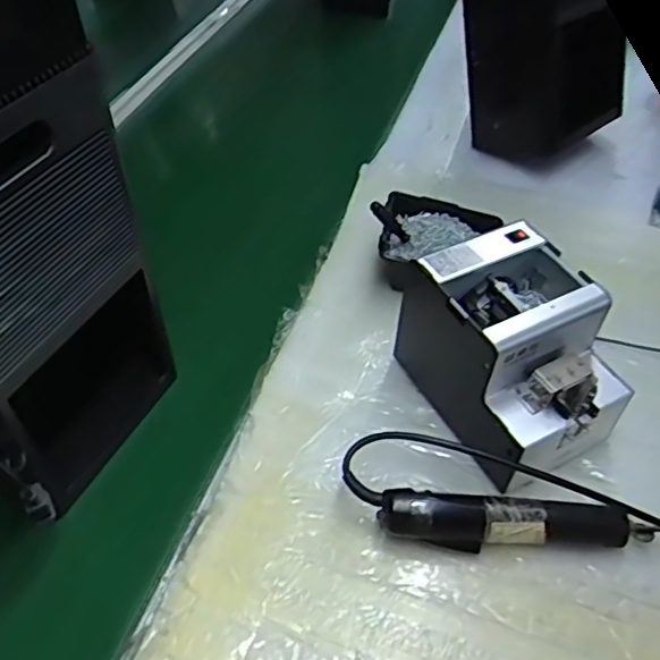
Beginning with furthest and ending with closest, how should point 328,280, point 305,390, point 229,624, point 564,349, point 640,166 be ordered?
point 640,166
point 328,280
point 305,390
point 564,349
point 229,624

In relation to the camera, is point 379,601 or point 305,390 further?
point 305,390

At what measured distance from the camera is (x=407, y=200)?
0.78 metres

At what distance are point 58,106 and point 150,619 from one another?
383 mm

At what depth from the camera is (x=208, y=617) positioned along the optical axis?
514mm

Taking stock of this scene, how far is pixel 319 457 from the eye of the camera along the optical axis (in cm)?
61.5

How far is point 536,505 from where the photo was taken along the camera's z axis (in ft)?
1.81

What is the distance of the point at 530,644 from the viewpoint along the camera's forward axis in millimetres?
511

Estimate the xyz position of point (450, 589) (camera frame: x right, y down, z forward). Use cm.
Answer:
(9.7, 20.7, 53.8)

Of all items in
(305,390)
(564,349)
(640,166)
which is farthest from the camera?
(640,166)

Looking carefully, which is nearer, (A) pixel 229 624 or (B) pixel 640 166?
(A) pixel 229 624

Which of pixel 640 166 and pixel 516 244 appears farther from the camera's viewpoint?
pixel 640 166

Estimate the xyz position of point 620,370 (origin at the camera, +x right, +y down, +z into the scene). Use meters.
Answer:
(0.298, 0.041, 0.688)

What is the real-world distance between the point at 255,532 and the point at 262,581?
0.04 meters

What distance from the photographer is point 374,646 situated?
508 millimetres

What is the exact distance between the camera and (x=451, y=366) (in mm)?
589

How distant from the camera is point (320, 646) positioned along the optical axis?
50.7cm

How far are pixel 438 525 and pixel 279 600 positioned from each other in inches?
5.48

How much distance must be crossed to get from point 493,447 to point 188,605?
0.28m

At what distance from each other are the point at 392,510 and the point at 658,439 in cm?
27.5

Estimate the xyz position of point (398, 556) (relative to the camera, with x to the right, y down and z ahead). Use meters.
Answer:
(0.057, 0.188, 0.558)

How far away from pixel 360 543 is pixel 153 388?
25.4 cm

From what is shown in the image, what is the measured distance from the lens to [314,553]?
55.3 cm
